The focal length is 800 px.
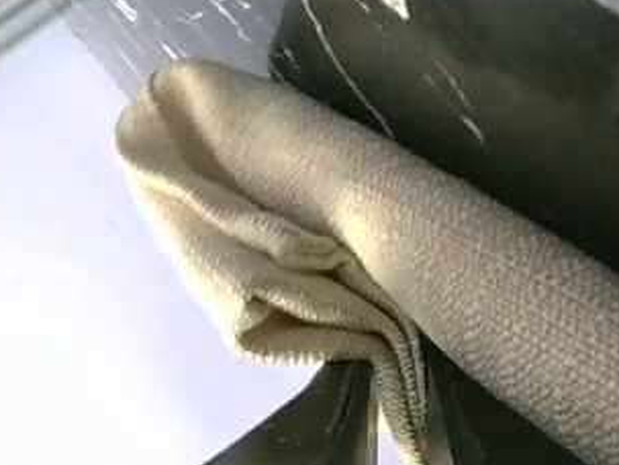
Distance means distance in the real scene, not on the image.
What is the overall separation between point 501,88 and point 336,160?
41 millimetres

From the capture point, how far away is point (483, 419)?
0.320 ft

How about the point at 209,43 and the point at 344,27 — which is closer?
the point at 344,27

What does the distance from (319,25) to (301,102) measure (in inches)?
0.67

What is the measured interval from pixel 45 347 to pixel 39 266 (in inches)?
2.89

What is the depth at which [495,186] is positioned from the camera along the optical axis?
4.02 inches

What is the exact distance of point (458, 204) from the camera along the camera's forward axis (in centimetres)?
10.0

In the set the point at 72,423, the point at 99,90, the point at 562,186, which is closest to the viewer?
the point at 562,186

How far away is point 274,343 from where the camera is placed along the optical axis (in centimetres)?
12.6

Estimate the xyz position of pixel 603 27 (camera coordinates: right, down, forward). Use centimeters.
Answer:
(2.2, -1.6, 5.9)

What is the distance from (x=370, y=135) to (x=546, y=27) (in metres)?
0.055

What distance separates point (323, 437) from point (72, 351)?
0.680 metres

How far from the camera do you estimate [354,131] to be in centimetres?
12.2

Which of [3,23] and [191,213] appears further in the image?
[3,23]

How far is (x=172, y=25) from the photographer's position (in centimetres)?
24.0

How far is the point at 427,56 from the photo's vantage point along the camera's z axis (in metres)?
0.092

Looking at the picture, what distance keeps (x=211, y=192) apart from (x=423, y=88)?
0.050 m

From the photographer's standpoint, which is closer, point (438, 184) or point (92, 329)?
point (438, 184)

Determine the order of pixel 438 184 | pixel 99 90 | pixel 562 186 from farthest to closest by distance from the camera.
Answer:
pixel 99 90
pixel 438 184
pixel 562 186

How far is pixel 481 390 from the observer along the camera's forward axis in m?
0.107

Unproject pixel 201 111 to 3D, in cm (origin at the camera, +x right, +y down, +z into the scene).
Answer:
(-1.9, -2.1, 14.4)

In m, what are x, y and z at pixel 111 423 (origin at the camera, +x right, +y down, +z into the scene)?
(-0.172, 0.168, 0.725)

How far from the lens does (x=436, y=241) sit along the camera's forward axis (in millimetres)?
100
